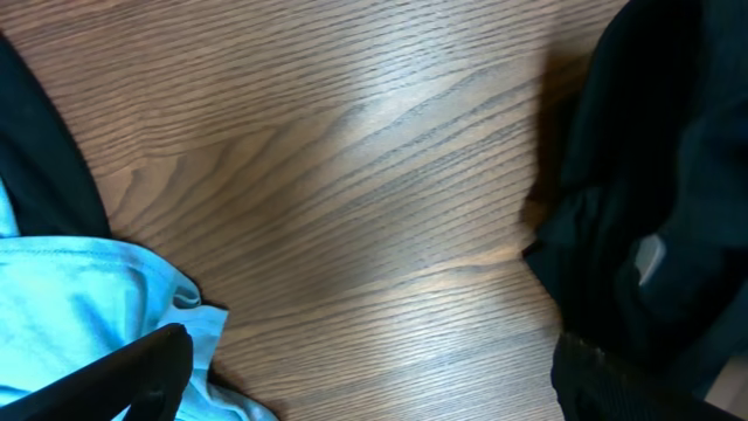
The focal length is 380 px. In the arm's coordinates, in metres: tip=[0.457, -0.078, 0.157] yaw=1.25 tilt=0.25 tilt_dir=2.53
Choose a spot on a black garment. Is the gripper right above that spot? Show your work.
Black garment: pixel (48, 180)
Going straight down, the gripper lands at: (356, 209)
Error right in the image: about -0.183 m
Error up in the image: about 0.021 m
Image right, in the arm's axes = (cos(yaw), sin(yaw)) = (cos(1.25), sin(1.25)) = (0.315, 0.949)
Image up, in the arm's axes = (-sin(yaw), cos(yaw)) = (-0.949, 0.315)
Move = error right * image right + error up * image up = -0.183 * (0.315, 0.949) + 0.021 * (-0.949, 0.315) = (-0.078, -0.167) m
Target = tip + move = (0.457, -0.078) + (-0.078, -0.167) = (0.379, -0.245) m
Distance to move = sqrt((-0.078)^2 + (-0.167)^2) = 0.184 m
Lined up (within 0.02 m)? 0.184 >= 0.02, so no
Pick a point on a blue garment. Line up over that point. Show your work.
Blue garment: pixel (91, 291)
Going straight down, the gripper lands at: (356, 209)
Error right in the image: about -0.161 m
Error up in the image: about -0.044 m
Image right, in the arm's axes = (cos(yaw), sin(yaw)) = (cos(1.25), sin(1.25)) = (0.315, 0.949)
Image up, in the arm's axes = (-sin(yaw), cos(yaw)) = (-0.949, 0.315)
Move = error right * image right + error up * image up = -0.161 * (0.315, 0.949) + (-0.044) * (-0.949, 0.315) = (-0.009, -0.167) m
Target = tip + move = (0.457, -0.078) + (-0.009, -0.167) = (0.448, -0.245) m
Distance to move = sqrt((-0.009)^2 + (-0.167)^2) = 0.167 m
Lined up before the move (within 0.02 m)? 0.167 >= 0.02, so no
